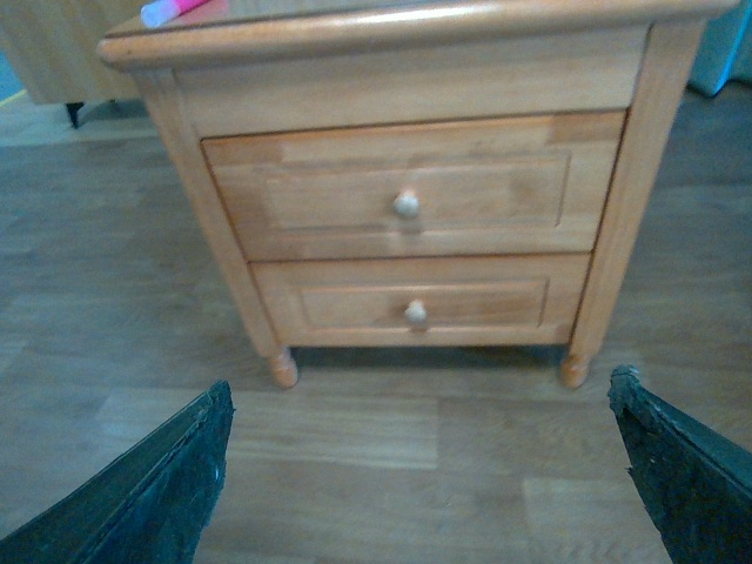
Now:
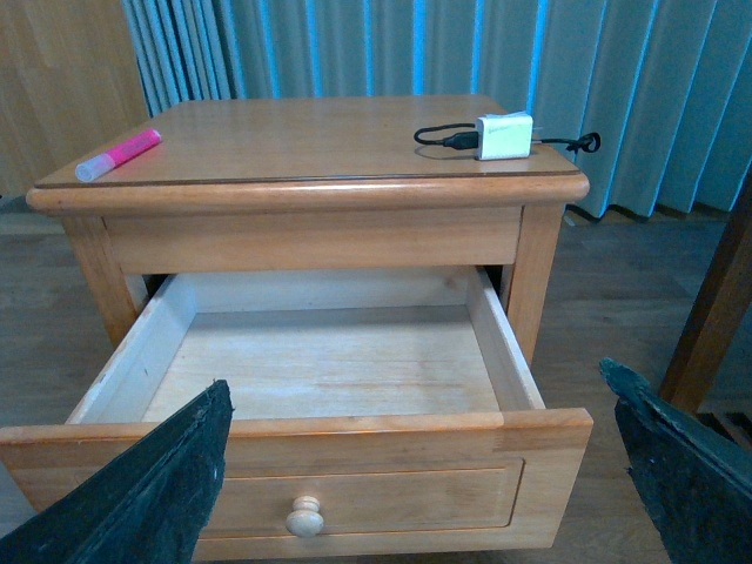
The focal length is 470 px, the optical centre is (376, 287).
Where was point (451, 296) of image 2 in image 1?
hidden
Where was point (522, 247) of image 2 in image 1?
[643, 83]
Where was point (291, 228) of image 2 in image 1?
[371, 71]
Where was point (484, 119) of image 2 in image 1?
out of view
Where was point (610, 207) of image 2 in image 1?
[728, 82]
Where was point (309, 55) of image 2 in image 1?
out of view
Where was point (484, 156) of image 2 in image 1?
out of view
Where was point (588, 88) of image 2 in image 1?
out of view
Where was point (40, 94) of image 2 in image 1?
out of view
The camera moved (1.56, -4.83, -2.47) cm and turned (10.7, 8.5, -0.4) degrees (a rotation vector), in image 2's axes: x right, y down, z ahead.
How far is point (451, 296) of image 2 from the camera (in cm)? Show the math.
Match in image 1: hidden, so can't triangulate
Estimated depth: about 56.6 cm
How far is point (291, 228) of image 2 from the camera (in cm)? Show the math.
Match in image 1: (371, 71)
Lens distortion: small
With the camera's turn undone = (371, 71) rotated by (-10.7, -8.5, 0.4) degrees = (304, 168)
Shift in y = 168 - 228 = -60 px
Pixels from centre = 168 - 287 = -119 px
Depth = (focal length * move down - pixels from centre * move ahead) / shift = (470 * (-4.83) - (-119) * (-2.47)) / (-60) = (-2270.1 - 293.93) / (-60) = -2564.03 / (-60) = 42.7 cm
